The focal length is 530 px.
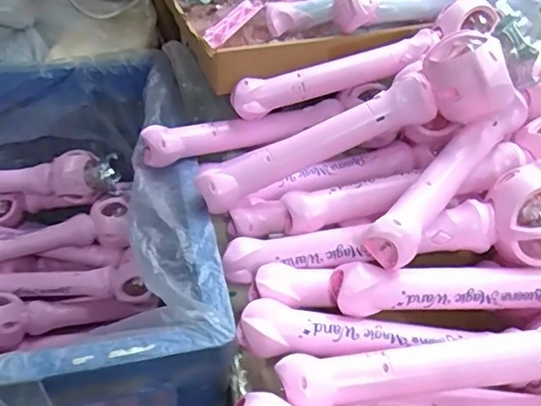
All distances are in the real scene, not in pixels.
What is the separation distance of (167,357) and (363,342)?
0.166 m

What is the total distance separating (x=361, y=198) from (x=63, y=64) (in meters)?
0.559

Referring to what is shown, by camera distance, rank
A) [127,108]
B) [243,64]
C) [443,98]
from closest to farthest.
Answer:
[443,98], [243,64], [127,108]

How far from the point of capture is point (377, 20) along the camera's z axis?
0.654m

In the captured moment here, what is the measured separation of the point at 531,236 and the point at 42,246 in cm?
72.2

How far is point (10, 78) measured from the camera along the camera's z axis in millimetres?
842

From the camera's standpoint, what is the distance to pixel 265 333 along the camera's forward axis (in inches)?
17.73

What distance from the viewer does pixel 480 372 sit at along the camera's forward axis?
41.3 cm

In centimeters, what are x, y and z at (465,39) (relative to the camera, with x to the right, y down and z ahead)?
(18.9, -15.8, 51.7)

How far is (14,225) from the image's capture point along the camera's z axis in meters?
0.938

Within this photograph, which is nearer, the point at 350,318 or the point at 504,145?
the point at 350,318

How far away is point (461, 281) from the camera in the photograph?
480mm

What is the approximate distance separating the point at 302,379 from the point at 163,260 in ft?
0.610

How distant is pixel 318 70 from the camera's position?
2.087 feet

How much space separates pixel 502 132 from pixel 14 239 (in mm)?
722

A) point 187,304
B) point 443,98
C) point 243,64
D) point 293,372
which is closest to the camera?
point 293,372

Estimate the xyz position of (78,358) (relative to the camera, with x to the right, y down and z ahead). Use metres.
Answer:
(-0.152, 0.122, 0.421)

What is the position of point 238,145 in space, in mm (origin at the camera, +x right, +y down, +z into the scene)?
(-40, -71, 668)

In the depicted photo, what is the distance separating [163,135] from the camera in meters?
0.613

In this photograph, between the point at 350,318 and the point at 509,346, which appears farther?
the point at 350,318

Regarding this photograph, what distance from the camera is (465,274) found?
485 millimetres

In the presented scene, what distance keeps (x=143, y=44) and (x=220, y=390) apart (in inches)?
25.16

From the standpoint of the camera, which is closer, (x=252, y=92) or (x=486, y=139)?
(x=486, y=139)
